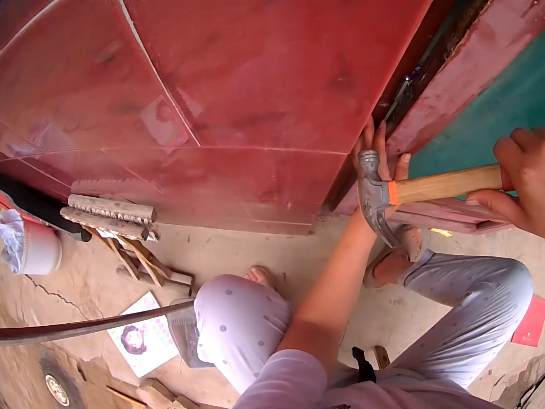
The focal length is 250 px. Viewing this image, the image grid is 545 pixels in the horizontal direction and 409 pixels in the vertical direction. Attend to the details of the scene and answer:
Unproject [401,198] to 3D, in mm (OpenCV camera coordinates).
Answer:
(127, -7, 227)

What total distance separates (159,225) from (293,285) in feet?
1.781

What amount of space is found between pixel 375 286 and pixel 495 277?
1.398ft

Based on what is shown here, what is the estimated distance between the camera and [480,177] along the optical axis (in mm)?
157

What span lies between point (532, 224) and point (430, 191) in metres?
0.104

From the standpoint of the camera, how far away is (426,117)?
231 mm

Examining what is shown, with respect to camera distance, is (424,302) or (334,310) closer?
(334,310)

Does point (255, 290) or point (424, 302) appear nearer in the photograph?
point (255, 290)

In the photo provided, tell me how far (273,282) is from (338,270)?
44.9 cm

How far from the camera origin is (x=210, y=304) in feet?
1.045

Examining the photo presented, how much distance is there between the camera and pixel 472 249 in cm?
74.7

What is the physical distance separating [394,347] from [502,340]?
1.437 ft

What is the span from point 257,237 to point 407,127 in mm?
630

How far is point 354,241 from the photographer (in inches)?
14.42

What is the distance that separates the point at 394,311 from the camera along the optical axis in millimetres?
728

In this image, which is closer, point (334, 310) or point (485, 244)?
point (334, 310)

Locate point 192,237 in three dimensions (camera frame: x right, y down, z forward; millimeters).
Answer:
(-282, 111, 844)

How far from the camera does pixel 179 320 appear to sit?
68.5cm

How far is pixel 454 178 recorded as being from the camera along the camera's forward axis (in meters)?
0.176

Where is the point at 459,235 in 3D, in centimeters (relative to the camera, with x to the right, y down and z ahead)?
(72.6, 12.5, 78.4)

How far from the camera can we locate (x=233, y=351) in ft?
0.974
